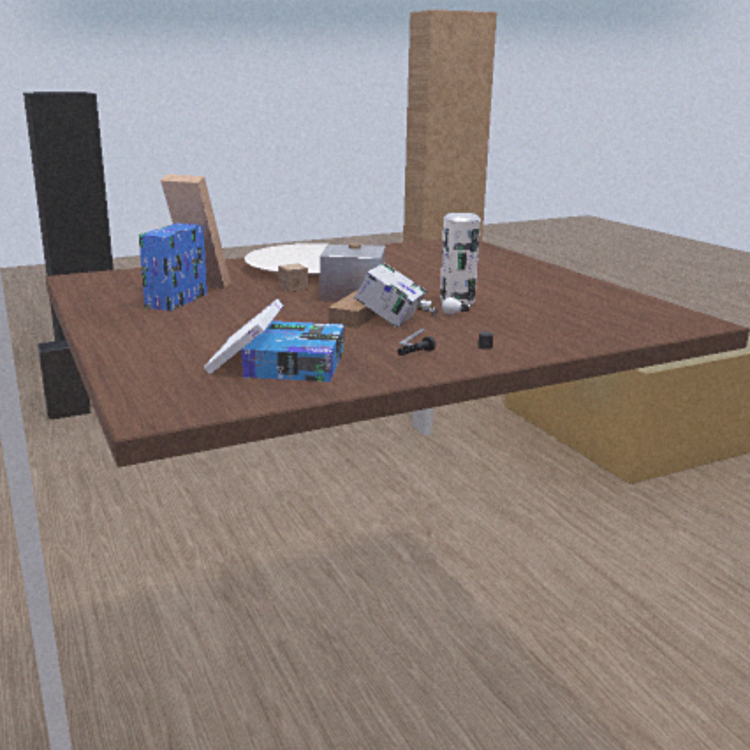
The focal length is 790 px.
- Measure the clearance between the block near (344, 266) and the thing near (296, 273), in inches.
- approx. 1.1 in
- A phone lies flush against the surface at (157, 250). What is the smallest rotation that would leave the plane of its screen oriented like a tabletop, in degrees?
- approx. 90 degrees
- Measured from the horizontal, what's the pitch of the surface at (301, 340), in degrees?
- approx. 0 degrees
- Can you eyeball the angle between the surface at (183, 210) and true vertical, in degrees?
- approx. 19 degrees
